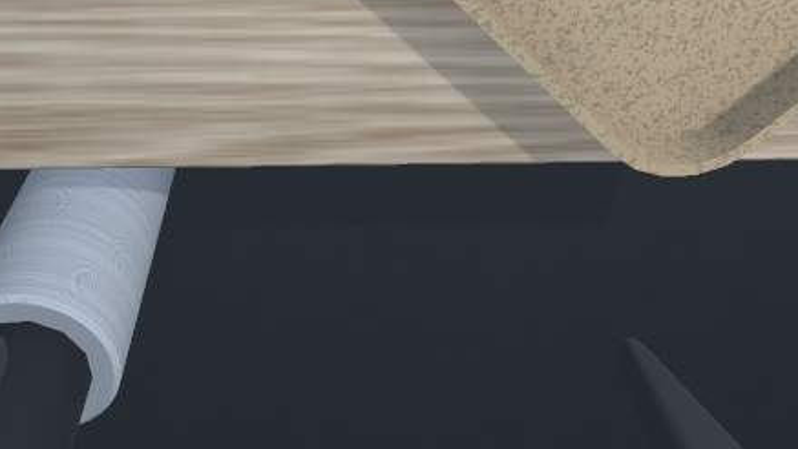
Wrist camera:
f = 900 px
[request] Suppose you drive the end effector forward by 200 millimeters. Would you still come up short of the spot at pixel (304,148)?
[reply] yes
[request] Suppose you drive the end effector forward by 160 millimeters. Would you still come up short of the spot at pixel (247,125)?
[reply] yes
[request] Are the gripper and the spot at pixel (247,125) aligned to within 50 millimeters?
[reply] no
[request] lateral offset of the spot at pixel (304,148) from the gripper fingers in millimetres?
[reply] left 6 millimeters
